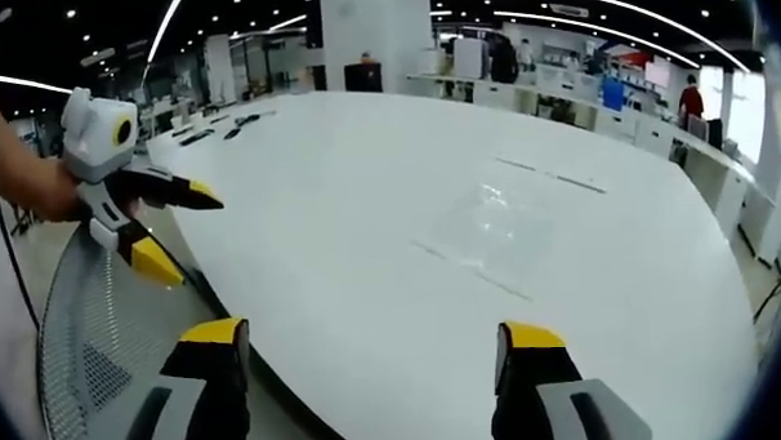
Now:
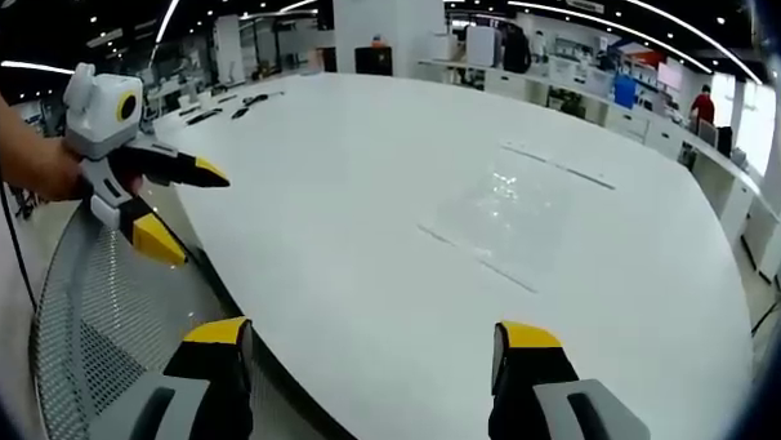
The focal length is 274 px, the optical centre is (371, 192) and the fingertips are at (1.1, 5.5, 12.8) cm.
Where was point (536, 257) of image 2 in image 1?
[528, 265]
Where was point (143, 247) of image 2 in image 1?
[142, 268]
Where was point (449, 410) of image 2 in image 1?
[445, 416]
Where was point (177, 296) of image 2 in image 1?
[175, 316]
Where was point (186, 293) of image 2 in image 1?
[184, 313]
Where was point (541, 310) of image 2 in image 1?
[538, 314]
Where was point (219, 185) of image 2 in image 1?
[214, 207]
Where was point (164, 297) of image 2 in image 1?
[162, 317]
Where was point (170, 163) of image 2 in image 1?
[165, 186]
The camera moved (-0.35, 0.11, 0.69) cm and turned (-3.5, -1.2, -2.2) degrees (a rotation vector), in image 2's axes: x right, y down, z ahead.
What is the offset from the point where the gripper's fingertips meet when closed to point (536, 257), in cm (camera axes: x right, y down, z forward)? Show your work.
Same point in image 1: (528, 265)
Lens distortion: too large to triangulate
Depth by eye ≈ 27.6 cm
Right of the camera ≈ 19.6 cm
Down from the camera ≈ 7.6 cm
Offset = (right, down, depth) - fingertips = (19.6, 7.6, 27.6) - (1.1, 5.5, 12.8) = (18.5, 2.1, 14.8) cm
Would closing now pinch that exact spot? no
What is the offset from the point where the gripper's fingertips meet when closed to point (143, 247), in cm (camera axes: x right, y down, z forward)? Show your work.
Same point in image 1: (142, 268)
Lens distortion: too large to triangulate
Depth by eye ≈ 14.4 cm
Right of the camera ≈ -16.5 cm
Down from the camera ≈ 3.9 cm
Offset = (right, down, depth) - fingertips = (-16.5, 3.9, 14.4) - (1.1, 5.5, 12.8) = (-17.6, -1.6, 1.6) cm
Would closing now pinch that exact spot? no
